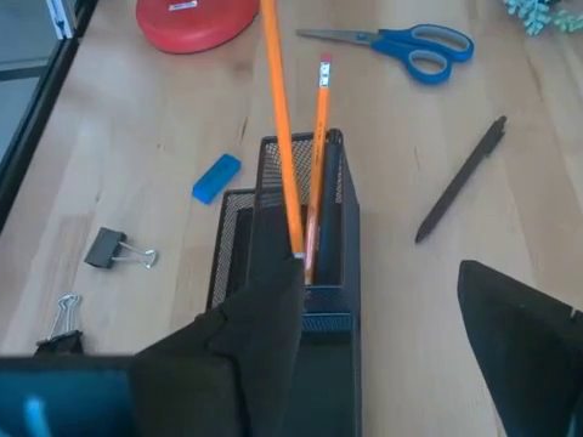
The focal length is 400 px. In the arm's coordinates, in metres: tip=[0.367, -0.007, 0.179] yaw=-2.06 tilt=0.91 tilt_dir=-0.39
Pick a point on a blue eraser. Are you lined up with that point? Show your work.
Blue eraser: at (218, 179)
Spot straight below the gripper: (398, 385)
Offset right in the image ≈ -0.154 m
Offset up in the image ≈ 0.175 m
Image right, in the arm's axes = (cos(yaw), sin(yaw)) = (cos(-2.06), sin(-2.06)) = (-0.470, -0.883)
Image up, in the arm's axes = (-sin(yaw), cos(yaw)) = (0.883, -0.470)
Move = offset right × image right + offset up × image up = -0.154 × (-0.470, -0.883) + 0.175 × (0.883, -0.470) = (0.227, 0.054) m
New position = tip + move = (0.367, -0.007) + (0.227, 0.054) = (0.594, 0.047) m
Distance to move = √(0.227² + 0.054²) = 0.233 m
Lined up (within 0.02 m)? 0.233 ≥ 0.02, so no
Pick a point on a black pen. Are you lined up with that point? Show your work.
Black pen: at (459, 182)
Spot straight below the gripper: (398, 385)
Offset right in the image ≈ 0.061 m
Offset up in the image ≈ 0.157 m
Image right, in the arm's axes = (cos(yaw), sin(yaw)) = (cos(-2.06), sin(-2.06)) = (-0.470, -0.883)
Image up, in the arm's axes = (-sin(yaw), cos(yaw)) = (0.883, -0.470)
Move = offset right × image right + offset up × image up = 0.061 × (-0.470, -0.883) + 0.157 × (0.883, -0.470) = (0.110, -0.128) m
New position = tip + move = (0.367, -0.007) + (0.110, -0.128) = (0.477, -0.135) m
Distance to move = √(0.110² + (-0.128)²) = 0.169 m
Lined up (within 0.02 m)? 0.169 ≥ 0.02, so no
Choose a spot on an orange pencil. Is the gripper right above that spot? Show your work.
Orange pencil: at (320, 158)
Spot straight below the gripper: (398, 385)
Offset right in the image ≈ -0.041 m
Offset up in the image ≈ 0.120 m
Image right, in the arm's axes = (cos(yaw), sin(yaw)) = (cos(-2.06), sin(-2.06)) = (-0.470, -0.883)
Image up, in the arm's axes = (-sin(yaw), cos(yaw)) = (0.883, -0.470)
Move = offset right × image right + offset up × image up = -0.041 × (-0.470, -0.883) + 0.120 × (0.883, -0.470) = (0.125, -0.020) m
New position = tip + move = (0.367, -0.007) + (0.125, -0.020) = (0.492, -0.027) m
Distance to move = √(0.125² + (-0.020)²) = 0.127 m
Lined up (within 0.02 m)? 0.127 ≥ 0.02, so no
